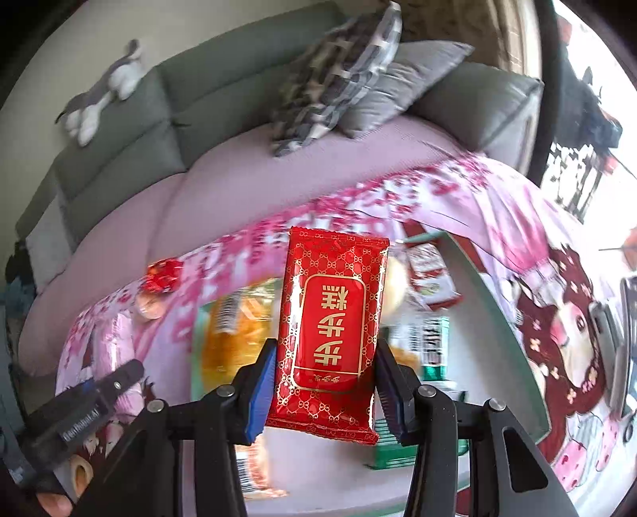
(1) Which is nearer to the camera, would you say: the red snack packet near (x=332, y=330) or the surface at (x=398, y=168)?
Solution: red snack packet near (x=332, y=330)
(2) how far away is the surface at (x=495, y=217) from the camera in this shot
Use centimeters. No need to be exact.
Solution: 27
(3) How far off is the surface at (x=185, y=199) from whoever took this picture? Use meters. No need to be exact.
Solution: 0.49
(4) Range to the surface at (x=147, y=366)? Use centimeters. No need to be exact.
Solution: 26
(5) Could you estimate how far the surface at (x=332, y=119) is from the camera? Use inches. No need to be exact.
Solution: 17
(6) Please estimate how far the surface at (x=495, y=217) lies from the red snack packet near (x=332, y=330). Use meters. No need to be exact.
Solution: 0.30
